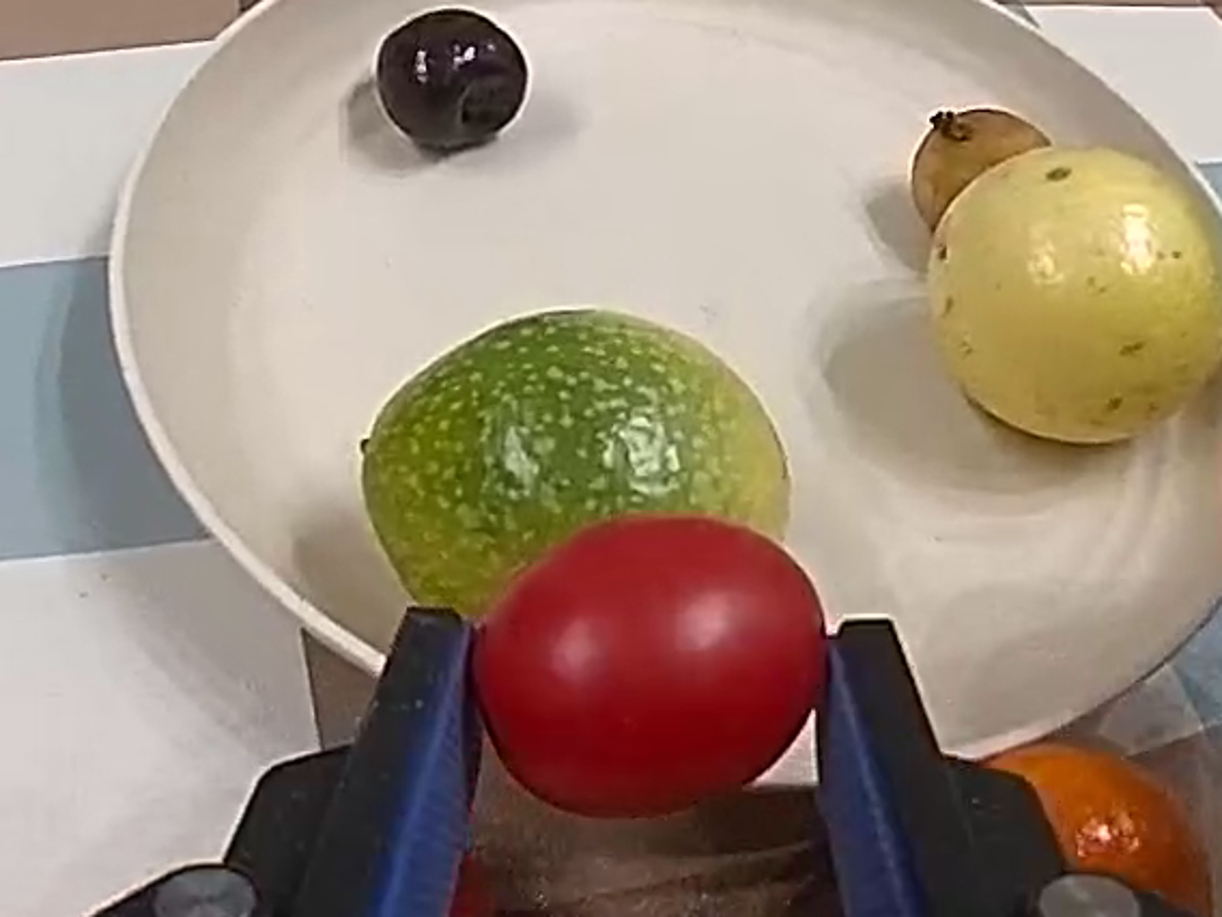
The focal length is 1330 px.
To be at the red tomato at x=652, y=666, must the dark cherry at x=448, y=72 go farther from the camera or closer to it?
Closer

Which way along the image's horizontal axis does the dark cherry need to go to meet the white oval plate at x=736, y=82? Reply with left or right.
Right

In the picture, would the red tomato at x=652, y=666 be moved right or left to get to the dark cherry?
Left

